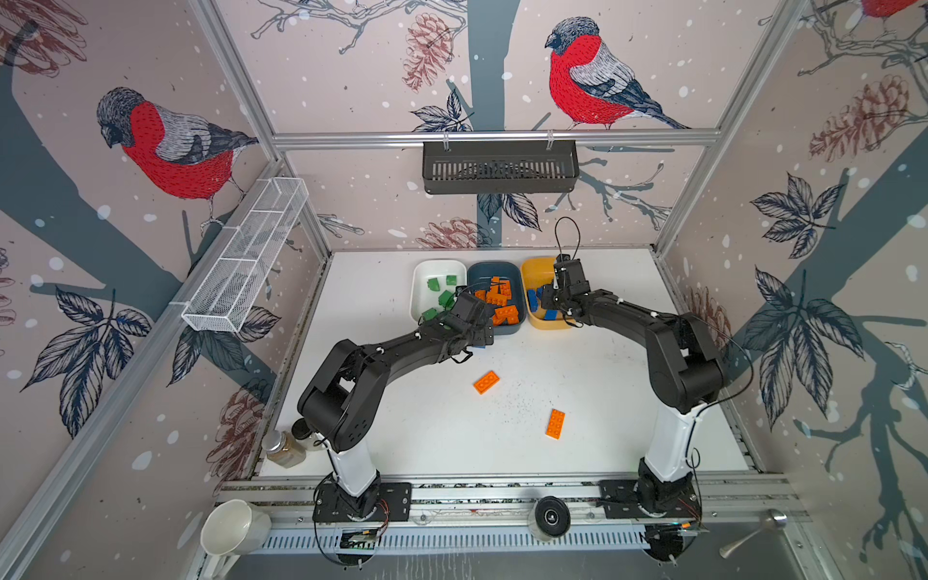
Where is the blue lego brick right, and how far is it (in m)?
(533, 310), 1.054 m
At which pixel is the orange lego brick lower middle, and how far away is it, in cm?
(510, 312), 104.1 cm
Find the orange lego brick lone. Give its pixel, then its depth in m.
(557, 418), 0.856 m
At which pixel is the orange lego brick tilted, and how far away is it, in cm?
(489, 379), 92.0 cm
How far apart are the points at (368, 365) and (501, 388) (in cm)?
48.5
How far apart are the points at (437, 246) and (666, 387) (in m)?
0.90
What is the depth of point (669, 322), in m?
0.56
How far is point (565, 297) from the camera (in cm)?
83.0
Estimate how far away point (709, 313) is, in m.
1.02
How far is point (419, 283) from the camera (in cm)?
111.9
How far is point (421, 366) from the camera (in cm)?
63.0
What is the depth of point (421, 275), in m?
1.13
